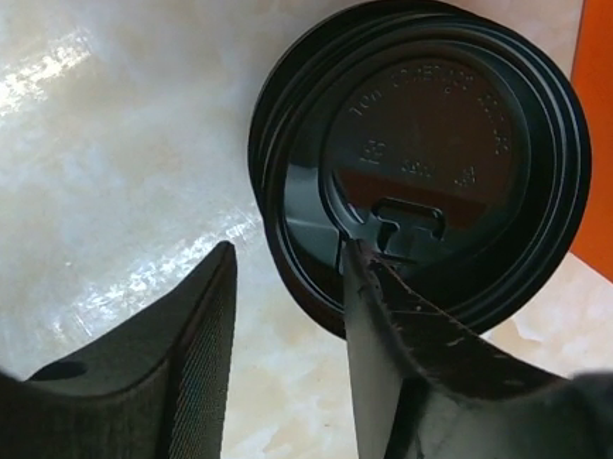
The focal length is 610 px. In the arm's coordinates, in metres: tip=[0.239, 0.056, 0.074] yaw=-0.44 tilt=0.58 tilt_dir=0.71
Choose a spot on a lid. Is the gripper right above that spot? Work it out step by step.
Lid: at (418, 153)
Going straight down, the gripper lands at: (272, 224)
Offset right in the image ≈ 0.044 m
Offset up in the image ≈ 0.015 m
Image right, in the arm's axes = (cos(yaw), sin(yaw)) = (cos(-0.44), sin(-0.44)) = (0.905, -0.426)
Image up, in the arm's axes = (-sin(yaw), cos(yaw)) = (0.426, 0.905)
Move = offset right × image right + offset up × image up = 0.044 × (0.905, -0.426) + 0.015 × (0.426, 0.905) = (0.046, -0.005) m
Goal = tip + move = (0.239, 0.056) + (0.046, -0.005) = (0.285, 0.051) m
Distance to move = √(0.046² + (-0.005)²) = 0.046 m
Lined up (within 0.02 m)? 0.046 ≥ 0.02, so no
